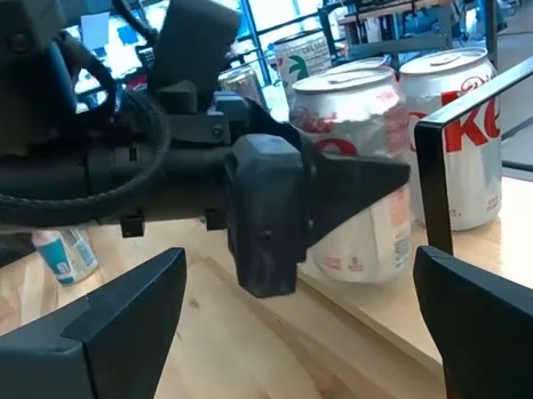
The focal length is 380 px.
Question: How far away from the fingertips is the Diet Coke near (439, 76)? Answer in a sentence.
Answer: The Diet Coke near (439, 76) sits 18 cm from the gripper's fingertips.

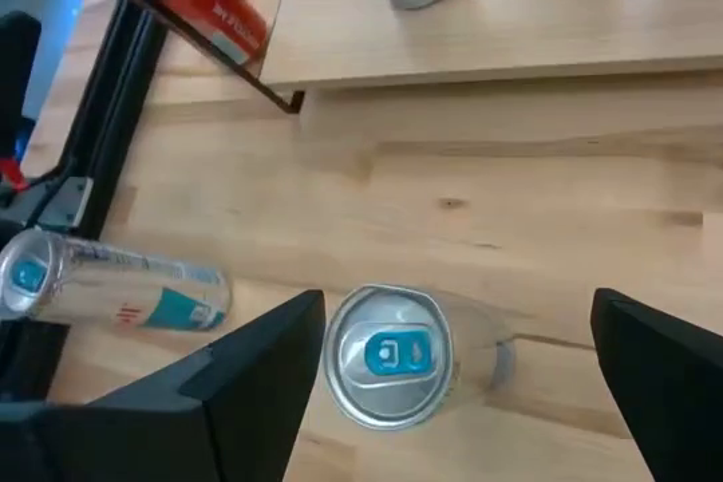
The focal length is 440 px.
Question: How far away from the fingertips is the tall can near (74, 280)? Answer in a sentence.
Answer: The tall can near (74, 280) sits 25 cm from the gripper's fingertips.

